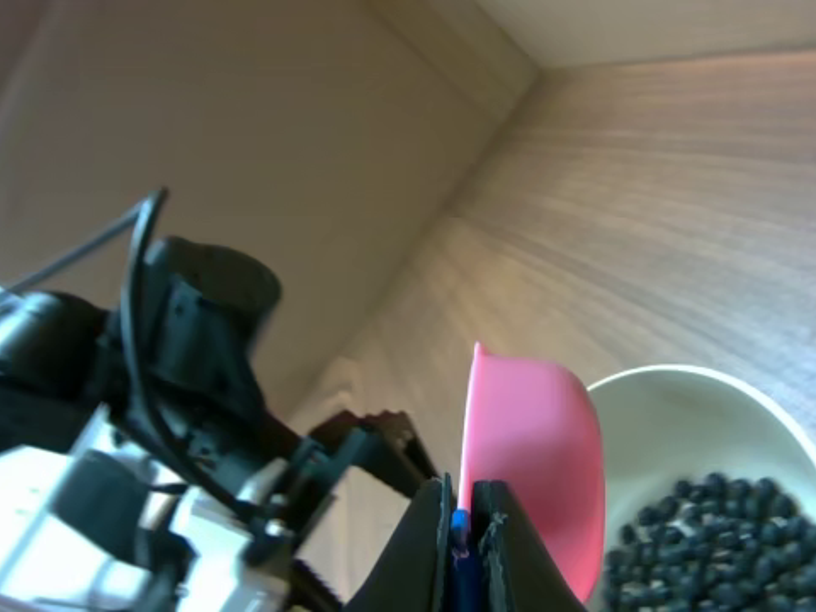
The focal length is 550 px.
Prompt: How far in the gripper's pointing direction does the white bowl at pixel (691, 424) lie beyond the fingertips? Tell me briefly.
Response: Roughly 13.7 centimeters ahead of the tips.

Prompt: distance left right from fingers to the white bowl? Tell me briefly.
Response: Roughly 10.2 centimeters right for the white bowl.

